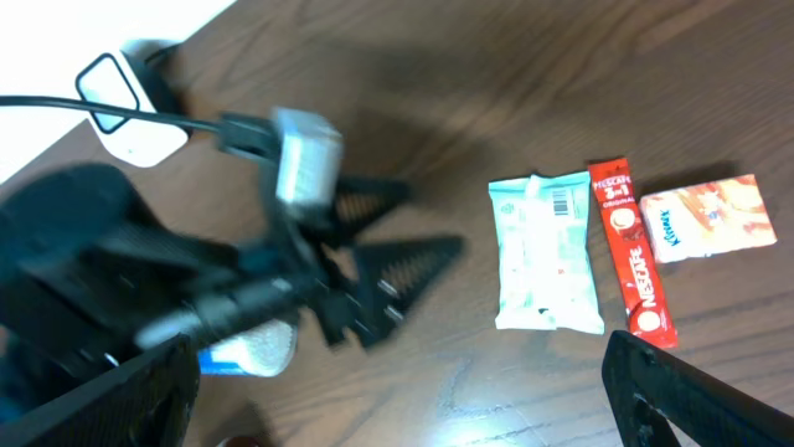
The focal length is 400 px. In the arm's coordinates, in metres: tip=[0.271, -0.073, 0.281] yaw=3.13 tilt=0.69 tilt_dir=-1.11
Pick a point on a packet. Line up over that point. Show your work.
Packet: pixel (547, 293)
Spot straight below the gripper: (507, 314)
Error right in the image ≈ 0.035 m
Error up in the image ≈ 0.018 m
Image right, in the arm's axes = (cos(yaw), sin(yaw)) = (cos(3.13), sin(3.13)) = (-1.000, 0.012)
Image up, in the arm's axes = (-sin(yaw), cos(yaw)) = (-0.012, -1.000)
Move = error right * image right + error up * image up = 0.035 * (-1.000, 0.012) + 0.018 * (-0.012, -1.000) = (-0.035, -0.018) m
Target = tip + move = (0.271, -0.073) + (-0.035, -0.018) = (0.236, -0.091) m
Distance to move = sqrt((-0.035)^2 + (-0.018)^2) = 0.039 m
Lined up to begin with (within 0.02 m)? 0.039 >= 0.02, so no
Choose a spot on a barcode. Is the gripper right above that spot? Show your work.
Barcode: pixel (558, 193)
Spot straight below the gripper: (507, 314)
Error right in the image ≈ 0.049 m
Error up in the image ≈ 0.105 m
Image right, in the arm's axes = (cos(yaw), sin(yaw)) = (cos(3.13), sin(3.13)) = (-1.000, 0.012)
Image up, in the arm's axes = (-sin(yaw), cos(yaw)) = (-0.012, -1.000)
Move = error right * image right + error up * image up = 0.049 * (-1.000, 0.012) + 0.105 * (-0.012, -1.000) = (-0.050, -0.104) m
Target = tip + move = (0.271, -0.073) + (-0.050, -0.104) = (0.221, -0.177) m
Distance to move = sqrt((-0.050)^2 + (-0.104)^2) = 0.115 m
Lined up (within 0.02 m)? 0.115 >= 0.02, so no
